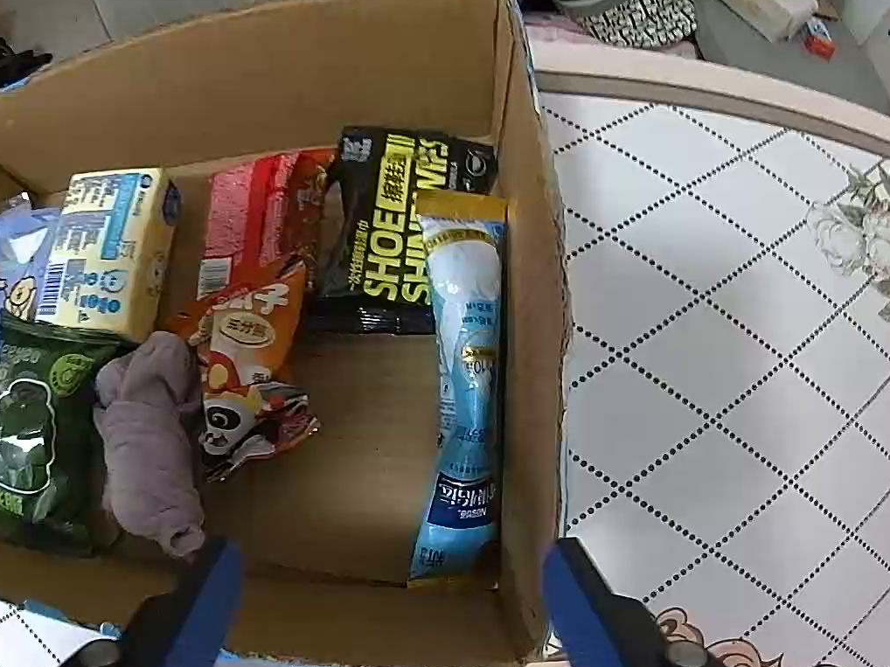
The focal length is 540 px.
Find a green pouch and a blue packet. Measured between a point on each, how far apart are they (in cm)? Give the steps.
Green pouch: pixel (42, 445), depth ≈ 22.7 cm
Blue packet: pixel (464, 228), depth ≈ 21.2 cm
Offset in the image plane ≈ 22.3 cm
Depth offset = 22.7 - 21.2 = 1.5 cm
Straight-line distance = √(offset in the image plane² + depth offset²) = √(22.3² + 1.5²) = 22.4 cm
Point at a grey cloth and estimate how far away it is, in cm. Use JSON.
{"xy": [149, 390], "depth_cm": 24.2}
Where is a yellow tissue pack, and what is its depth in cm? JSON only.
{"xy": [105, 271], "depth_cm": 23.9}
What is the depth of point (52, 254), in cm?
24.4
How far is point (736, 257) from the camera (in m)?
0.250
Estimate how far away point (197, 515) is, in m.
0.237
